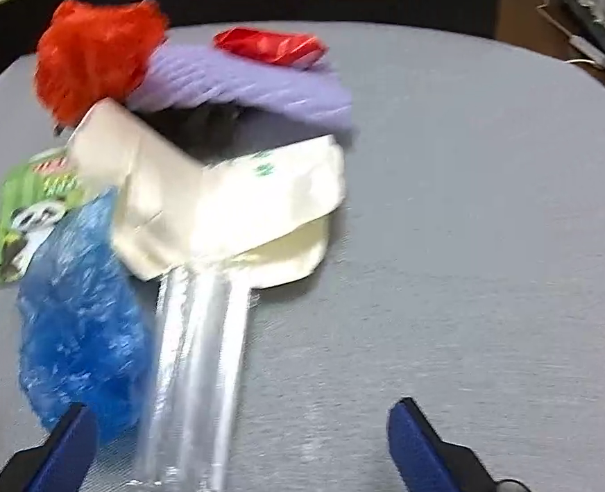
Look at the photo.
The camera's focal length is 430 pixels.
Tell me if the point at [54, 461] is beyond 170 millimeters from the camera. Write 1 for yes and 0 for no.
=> 0
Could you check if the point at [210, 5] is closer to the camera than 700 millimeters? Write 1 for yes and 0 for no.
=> 1
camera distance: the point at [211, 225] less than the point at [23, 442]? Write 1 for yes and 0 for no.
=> 0
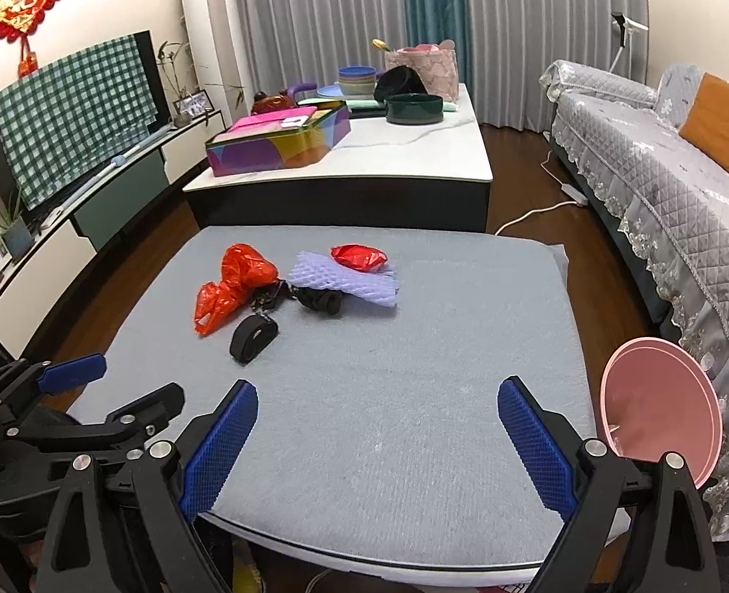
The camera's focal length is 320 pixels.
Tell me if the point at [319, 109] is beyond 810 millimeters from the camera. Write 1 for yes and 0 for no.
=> 0
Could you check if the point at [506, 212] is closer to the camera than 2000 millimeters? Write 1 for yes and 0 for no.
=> 1
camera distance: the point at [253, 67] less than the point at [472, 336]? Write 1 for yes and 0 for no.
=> 0
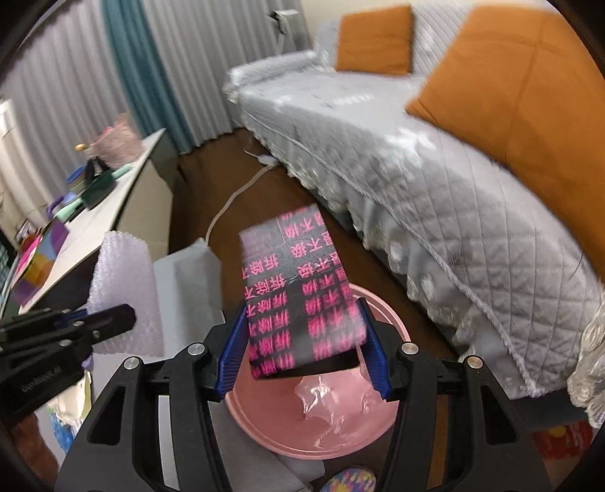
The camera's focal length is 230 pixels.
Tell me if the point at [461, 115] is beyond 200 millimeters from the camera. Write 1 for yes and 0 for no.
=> 1
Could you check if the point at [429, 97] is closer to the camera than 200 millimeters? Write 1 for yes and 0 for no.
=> 0
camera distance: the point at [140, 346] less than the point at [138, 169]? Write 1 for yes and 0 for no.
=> 1
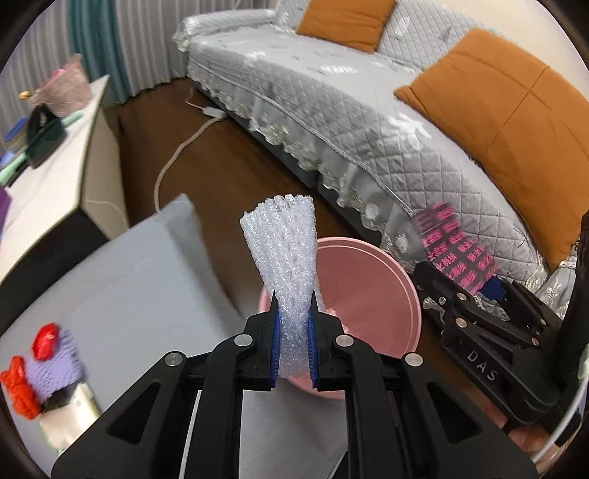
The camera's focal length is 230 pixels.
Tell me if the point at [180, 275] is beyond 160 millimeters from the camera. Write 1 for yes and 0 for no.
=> 1
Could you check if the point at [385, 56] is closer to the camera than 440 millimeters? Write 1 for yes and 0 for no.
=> 0
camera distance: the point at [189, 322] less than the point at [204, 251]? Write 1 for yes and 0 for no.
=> 1
